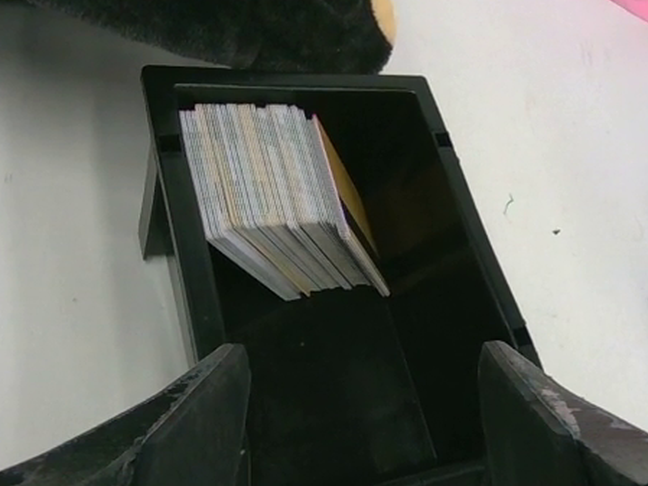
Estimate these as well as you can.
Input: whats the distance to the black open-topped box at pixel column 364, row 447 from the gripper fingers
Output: It measures 133 mm.
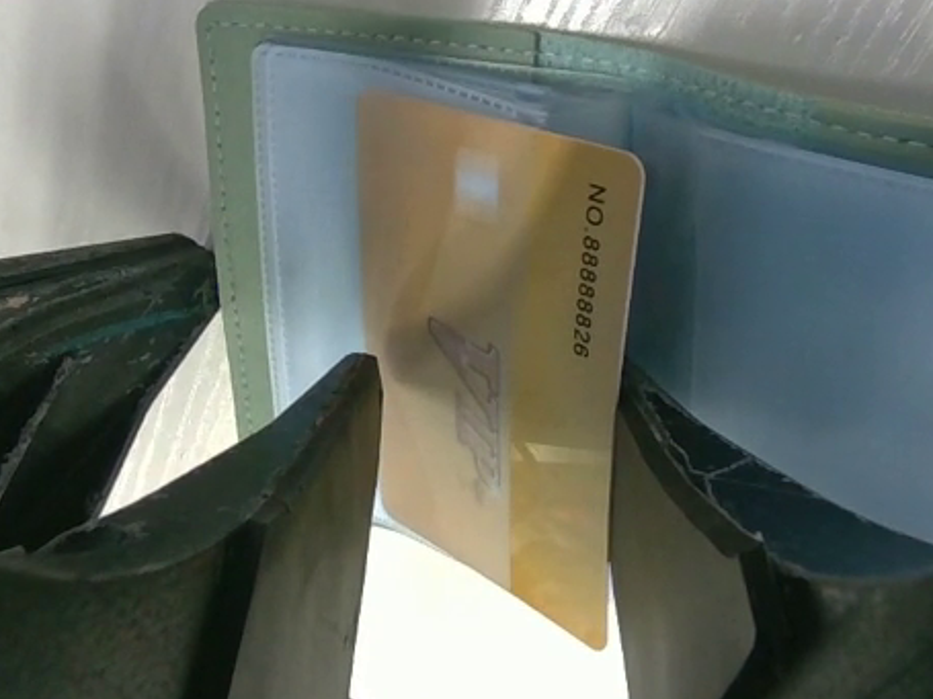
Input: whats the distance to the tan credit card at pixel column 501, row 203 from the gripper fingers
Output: It measures 34 mm.
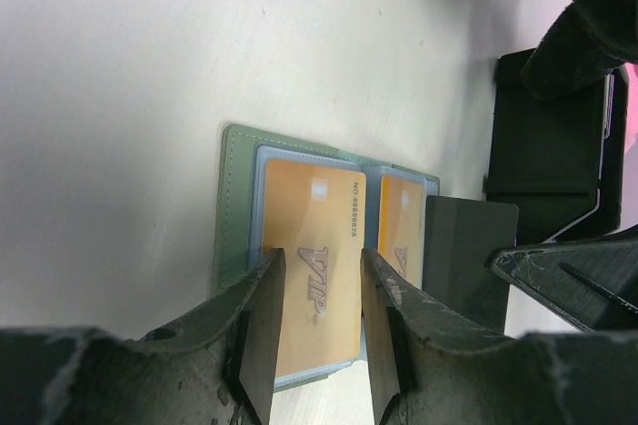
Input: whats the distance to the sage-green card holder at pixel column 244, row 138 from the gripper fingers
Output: It measures 53 mm.
